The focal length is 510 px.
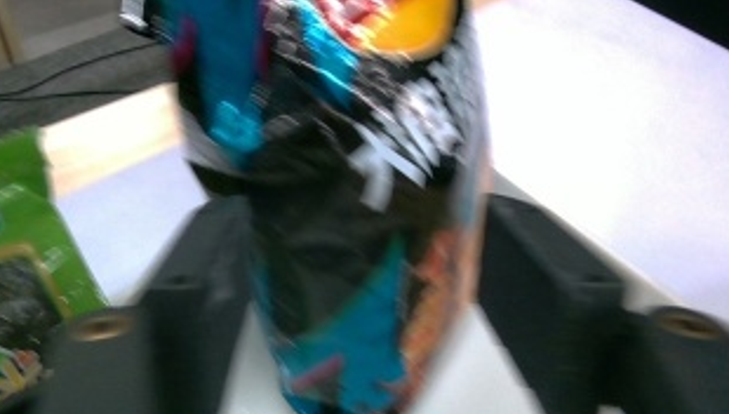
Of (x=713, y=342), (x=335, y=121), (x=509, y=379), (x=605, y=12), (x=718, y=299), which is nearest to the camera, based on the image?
(x=713, y=342)

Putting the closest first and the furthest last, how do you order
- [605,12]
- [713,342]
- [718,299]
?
[713,342] → [718,299] → [605,12]

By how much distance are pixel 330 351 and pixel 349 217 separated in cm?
4.5

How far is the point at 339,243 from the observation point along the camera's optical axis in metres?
0.10

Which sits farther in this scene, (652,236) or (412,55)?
(652,236)

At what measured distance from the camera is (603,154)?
37.5 cm

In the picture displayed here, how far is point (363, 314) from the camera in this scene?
4.56 inches

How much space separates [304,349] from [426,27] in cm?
8.2

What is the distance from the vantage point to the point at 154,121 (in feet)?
1.06

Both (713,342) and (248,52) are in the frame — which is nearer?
(713,342)

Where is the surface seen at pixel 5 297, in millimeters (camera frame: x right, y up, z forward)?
(-108, -27, 144)

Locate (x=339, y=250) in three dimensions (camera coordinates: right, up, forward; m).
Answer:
(-0.005, -0.009, 0.102)

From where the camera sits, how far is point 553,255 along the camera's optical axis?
0.264ft

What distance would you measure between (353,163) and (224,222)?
26 millimetres

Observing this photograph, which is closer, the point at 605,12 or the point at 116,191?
the point at 116,191

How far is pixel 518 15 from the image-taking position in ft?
1.60

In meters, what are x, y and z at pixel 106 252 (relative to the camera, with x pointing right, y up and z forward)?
(-0.125, -0.022, 0.236)

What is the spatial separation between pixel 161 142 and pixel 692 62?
1.566 ft

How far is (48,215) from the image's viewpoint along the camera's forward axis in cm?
15.2

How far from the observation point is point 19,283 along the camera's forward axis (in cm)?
14.6

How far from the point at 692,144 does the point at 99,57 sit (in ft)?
4.56

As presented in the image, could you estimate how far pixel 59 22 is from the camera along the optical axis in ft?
4.54
